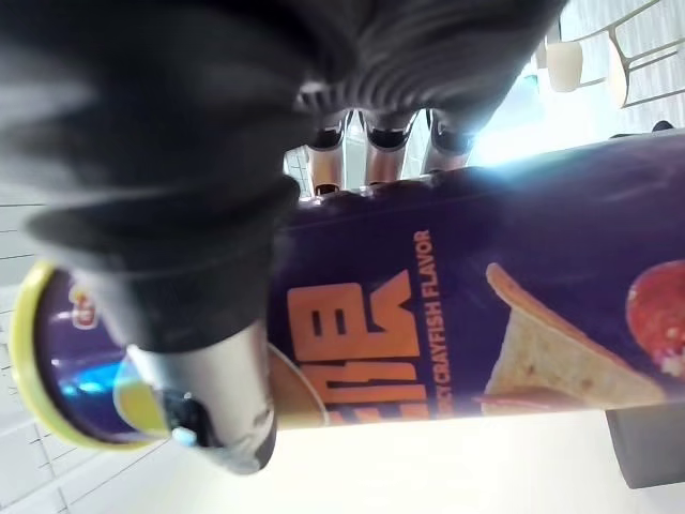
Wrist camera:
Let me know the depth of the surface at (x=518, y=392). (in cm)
about 8.7 centimeters
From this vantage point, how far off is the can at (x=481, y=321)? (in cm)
about 8.3 centimeters
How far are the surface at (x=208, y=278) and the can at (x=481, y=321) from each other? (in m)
about 0.067 meters
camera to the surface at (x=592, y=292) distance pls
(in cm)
about 7.9 centimeters
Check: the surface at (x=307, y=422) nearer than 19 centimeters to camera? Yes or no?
yes
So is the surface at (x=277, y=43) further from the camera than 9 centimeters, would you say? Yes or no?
no
